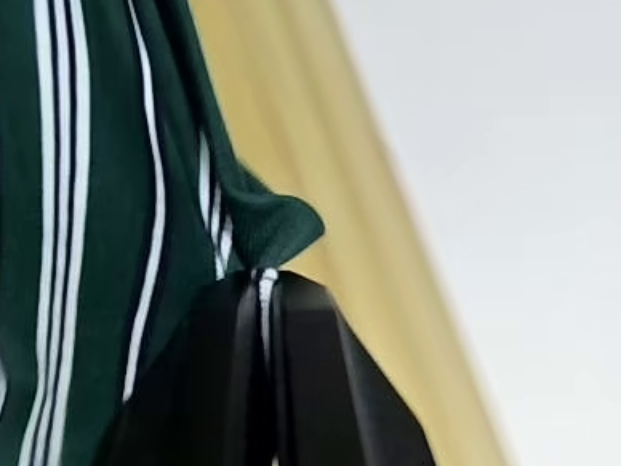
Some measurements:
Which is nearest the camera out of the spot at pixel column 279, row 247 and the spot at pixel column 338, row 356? spot at pixel column 338, row 356
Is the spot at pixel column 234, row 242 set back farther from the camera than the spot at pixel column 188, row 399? yes
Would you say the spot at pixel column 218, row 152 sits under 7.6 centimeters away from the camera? no
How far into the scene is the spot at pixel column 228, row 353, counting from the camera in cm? 7
